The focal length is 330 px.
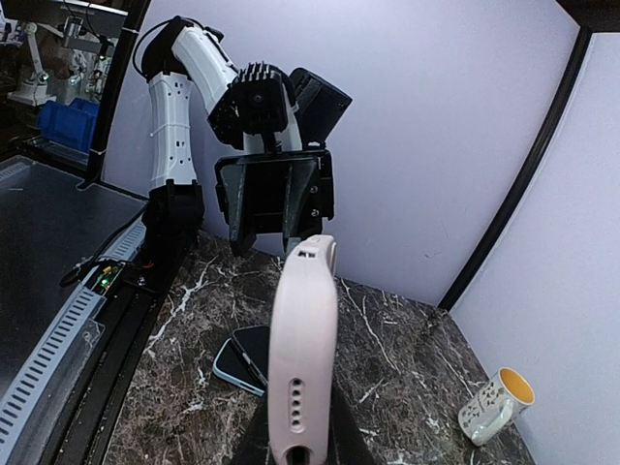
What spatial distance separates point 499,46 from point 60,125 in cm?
116.2

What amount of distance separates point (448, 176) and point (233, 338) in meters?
0.62

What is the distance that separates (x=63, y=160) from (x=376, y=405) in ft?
2.86

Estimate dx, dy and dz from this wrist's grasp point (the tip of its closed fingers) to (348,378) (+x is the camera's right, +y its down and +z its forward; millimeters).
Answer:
(75, 179, 399)

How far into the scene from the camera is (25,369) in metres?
0.26

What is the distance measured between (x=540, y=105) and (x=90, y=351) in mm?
1082

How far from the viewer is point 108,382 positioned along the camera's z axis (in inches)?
12.38

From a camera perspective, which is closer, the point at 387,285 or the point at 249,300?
the point at 249,300

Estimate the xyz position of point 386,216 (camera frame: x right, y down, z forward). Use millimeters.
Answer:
(207, -41, 792)

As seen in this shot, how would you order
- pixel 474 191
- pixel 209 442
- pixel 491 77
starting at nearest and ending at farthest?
pixel 209 442 → pixel 491 77 → pixel 474 191

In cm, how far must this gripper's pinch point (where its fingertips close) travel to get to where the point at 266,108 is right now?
19.8

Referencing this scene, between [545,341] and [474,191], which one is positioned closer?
[545,341]

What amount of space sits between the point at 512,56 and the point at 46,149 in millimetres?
1233

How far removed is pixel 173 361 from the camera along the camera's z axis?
389 millimetres

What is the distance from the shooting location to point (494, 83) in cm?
66.1

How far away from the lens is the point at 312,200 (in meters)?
0.27

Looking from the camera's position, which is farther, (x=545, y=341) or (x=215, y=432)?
(x=545, y=341)

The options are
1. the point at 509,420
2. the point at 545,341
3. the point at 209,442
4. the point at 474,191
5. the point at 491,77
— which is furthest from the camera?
the point at 474,191

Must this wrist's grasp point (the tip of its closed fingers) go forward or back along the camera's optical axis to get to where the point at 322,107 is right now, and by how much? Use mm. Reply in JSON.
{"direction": "forward", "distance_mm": 216}

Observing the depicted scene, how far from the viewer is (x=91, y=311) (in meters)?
0.38

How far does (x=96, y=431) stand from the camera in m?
0.26

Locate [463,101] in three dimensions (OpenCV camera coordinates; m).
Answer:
(0.384, -0.312, 0.678)

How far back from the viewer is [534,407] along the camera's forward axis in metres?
0.51

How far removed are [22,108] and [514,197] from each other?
1.61 m

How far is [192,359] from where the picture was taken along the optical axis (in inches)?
15.96

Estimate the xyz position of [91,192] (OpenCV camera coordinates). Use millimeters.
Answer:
(-467, -92, 637)

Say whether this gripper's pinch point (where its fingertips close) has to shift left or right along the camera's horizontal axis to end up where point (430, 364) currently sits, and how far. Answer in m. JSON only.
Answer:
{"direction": "right", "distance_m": 0.264}
